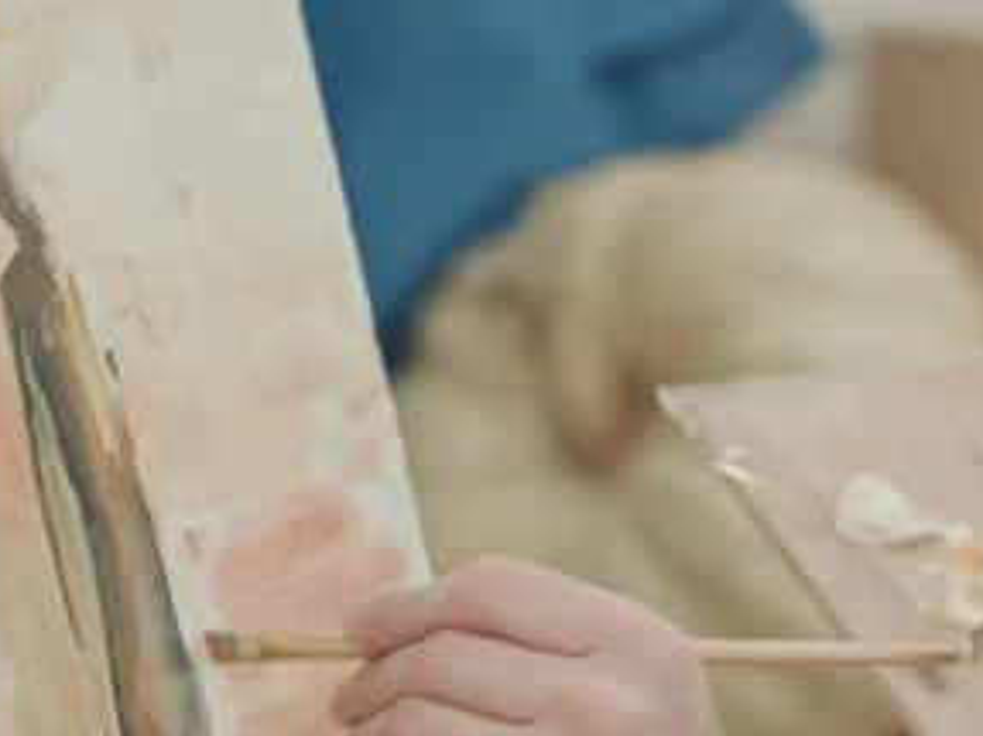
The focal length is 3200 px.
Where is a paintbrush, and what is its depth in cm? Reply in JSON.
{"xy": [703, 652], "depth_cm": 94.9}
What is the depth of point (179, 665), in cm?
95.9
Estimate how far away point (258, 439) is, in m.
0.984
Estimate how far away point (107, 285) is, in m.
0.946
